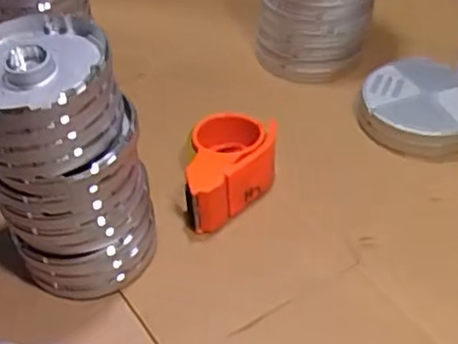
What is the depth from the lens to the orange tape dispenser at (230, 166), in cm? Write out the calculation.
Edge pixels: (215, 113), (215, 231)
True size parallel to the image plane ≈ 12.5 cm
Size in the image = 231 − 113 = 118 px
Focal length ≈ 680 px
Depth = focal length × true size ÷ size in the image = 680 × 12.5 ÷ 118 = 72.0 cm
